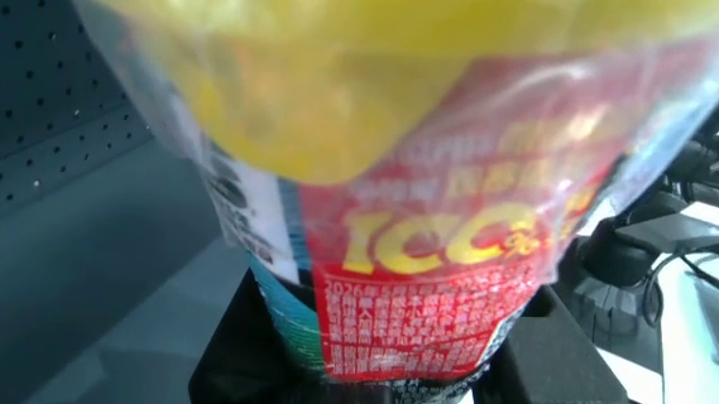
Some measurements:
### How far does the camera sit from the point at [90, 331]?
29.0 centimetres.

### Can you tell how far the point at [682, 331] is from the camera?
62.2 centimetres.

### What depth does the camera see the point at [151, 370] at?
28.2 centimetres.

